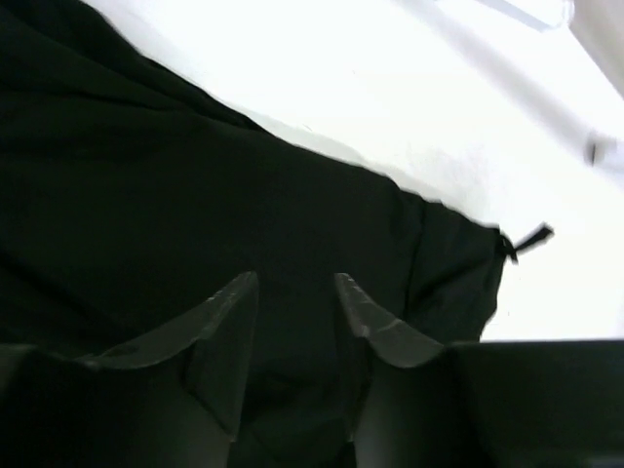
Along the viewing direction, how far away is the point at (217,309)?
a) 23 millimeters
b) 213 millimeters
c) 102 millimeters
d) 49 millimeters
c)
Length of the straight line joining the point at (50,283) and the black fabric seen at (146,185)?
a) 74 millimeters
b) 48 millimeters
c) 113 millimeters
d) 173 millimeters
a)
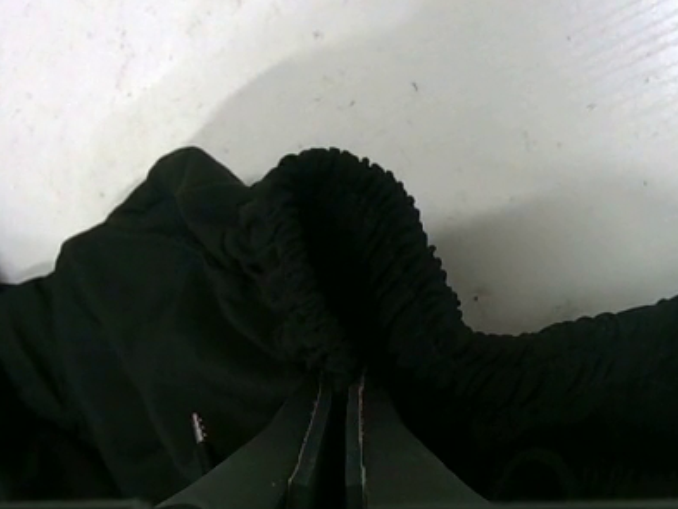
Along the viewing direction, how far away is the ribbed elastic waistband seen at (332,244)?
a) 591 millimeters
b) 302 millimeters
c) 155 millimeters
c)
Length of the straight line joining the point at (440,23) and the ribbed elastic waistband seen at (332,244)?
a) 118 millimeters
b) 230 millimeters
a)
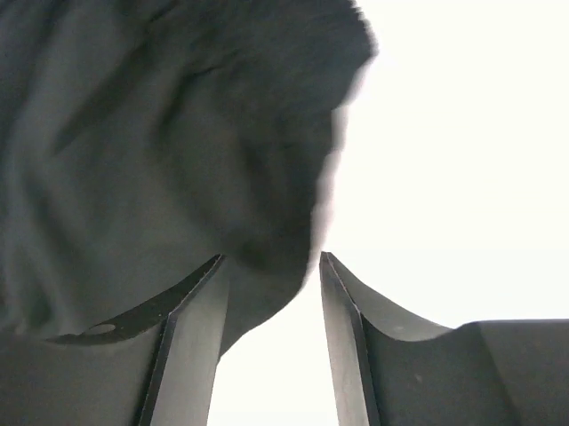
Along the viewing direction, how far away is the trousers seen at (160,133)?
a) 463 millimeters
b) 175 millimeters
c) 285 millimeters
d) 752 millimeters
b)
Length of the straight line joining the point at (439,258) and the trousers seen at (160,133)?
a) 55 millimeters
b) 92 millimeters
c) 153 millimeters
c)
